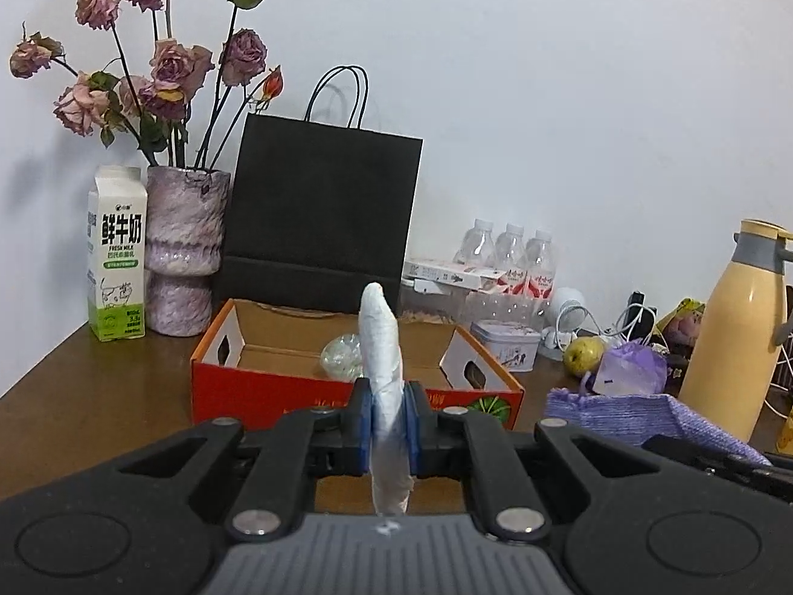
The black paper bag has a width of 25.5 centimeters.
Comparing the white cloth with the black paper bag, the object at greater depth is the black paper bag.
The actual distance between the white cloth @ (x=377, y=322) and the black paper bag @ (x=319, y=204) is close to 49.7 centimeters.
